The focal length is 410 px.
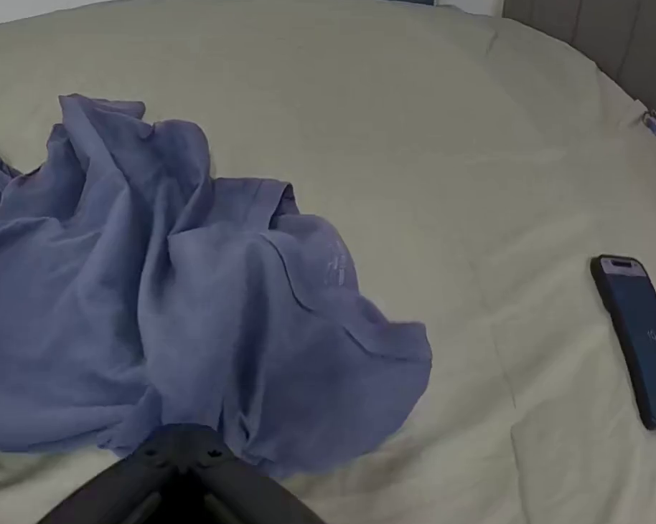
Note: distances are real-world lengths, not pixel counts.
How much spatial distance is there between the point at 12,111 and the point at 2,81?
5.41 inches

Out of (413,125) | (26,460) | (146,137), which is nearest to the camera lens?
(26,460)

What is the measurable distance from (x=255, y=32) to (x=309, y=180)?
396 mm

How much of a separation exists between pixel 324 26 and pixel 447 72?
23.9cm

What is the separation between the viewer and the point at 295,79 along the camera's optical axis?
1.482 feet

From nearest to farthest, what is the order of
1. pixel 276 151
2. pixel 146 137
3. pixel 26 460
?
pixel 26 460, pixel 146 137, pixel 276 151

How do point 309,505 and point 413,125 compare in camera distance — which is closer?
point 309,505

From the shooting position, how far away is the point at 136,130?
10.15 inches

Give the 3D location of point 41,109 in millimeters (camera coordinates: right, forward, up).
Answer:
(-311, 355, 178)

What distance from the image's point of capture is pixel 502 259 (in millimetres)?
304

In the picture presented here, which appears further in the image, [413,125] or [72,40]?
[72,40]

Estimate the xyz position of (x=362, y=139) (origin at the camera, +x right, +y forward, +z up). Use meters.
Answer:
(0.036, 0.378, 0.113)

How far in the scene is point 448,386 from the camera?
23.0 cm

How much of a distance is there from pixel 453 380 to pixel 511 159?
10.27 inches

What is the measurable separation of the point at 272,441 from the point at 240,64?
1.490ft

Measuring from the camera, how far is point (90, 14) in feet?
2.235

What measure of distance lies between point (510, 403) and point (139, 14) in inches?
34.22

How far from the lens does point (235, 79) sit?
0.437 meters

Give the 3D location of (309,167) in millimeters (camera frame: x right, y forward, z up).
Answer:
(-13, 337, 78)

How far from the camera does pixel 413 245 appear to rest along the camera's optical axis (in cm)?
29.6

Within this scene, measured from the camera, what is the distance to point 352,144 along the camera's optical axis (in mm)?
369

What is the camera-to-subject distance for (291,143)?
358 mm
